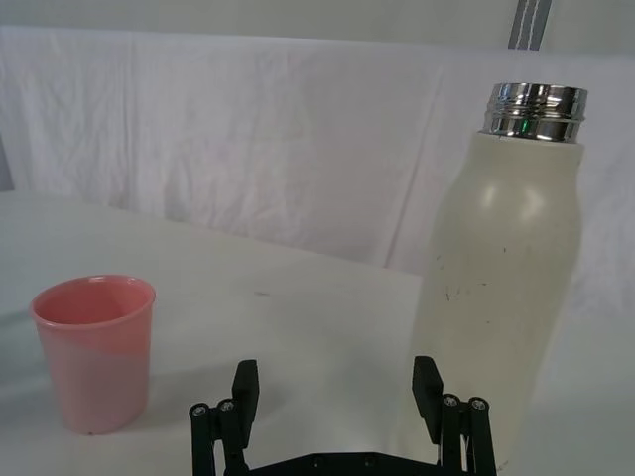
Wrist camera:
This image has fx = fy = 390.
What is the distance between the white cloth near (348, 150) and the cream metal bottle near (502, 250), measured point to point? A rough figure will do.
approximately 18 in
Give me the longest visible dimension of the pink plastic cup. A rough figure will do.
approximately 4 in
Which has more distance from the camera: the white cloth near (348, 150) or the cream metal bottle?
the white cloth
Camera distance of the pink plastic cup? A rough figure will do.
approximately 9 in
